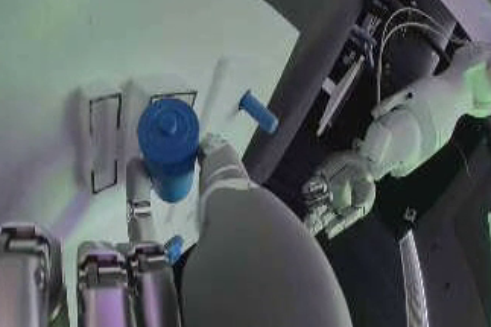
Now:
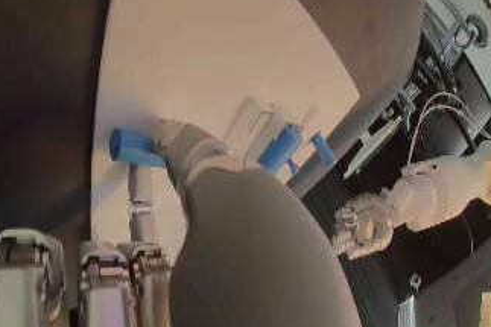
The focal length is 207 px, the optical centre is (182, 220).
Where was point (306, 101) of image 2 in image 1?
[202, 57]
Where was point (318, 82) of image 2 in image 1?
[212, 25]
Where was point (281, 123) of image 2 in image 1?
[148, 105]
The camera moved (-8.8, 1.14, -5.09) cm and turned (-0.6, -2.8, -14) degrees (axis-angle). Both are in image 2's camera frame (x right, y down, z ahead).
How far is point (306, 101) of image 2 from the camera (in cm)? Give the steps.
In image 1: (202, 57)
Lens distortion: too large to triangulate
Depth by eye ≈ 18.3 cm
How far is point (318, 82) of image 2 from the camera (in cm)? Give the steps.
In image 1: (212, 25)
Lens distortion: too large to triangulate
Depth by eye ≈ 16.8 cm
